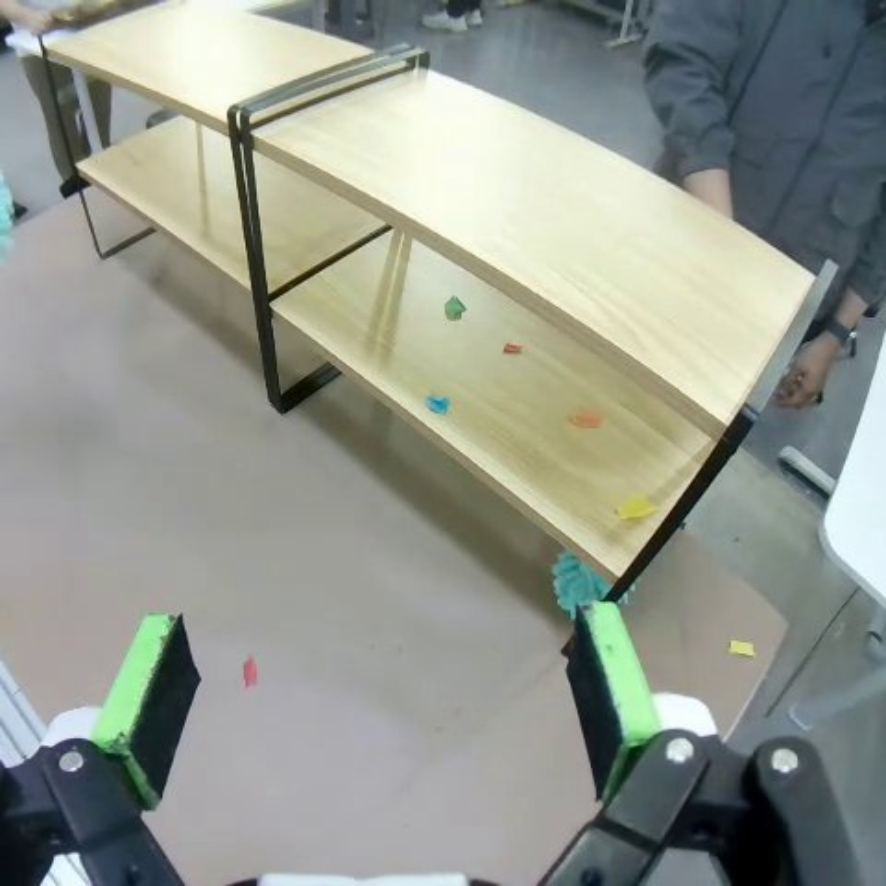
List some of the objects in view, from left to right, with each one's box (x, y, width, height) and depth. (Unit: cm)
wooden shelf: [48, 4, 321, 129]; 55.6 cm
wooden shelf: [79, 118, 303, 170]; 75.0 cm
wooden shelf: [255, 72, 557, 362]; 36.3 cm
wooden shelf: [273, 233, 439, 345]; 52.1 cm
yellow paper scrap: [617, 495, 40, 26]; 48.9 cm

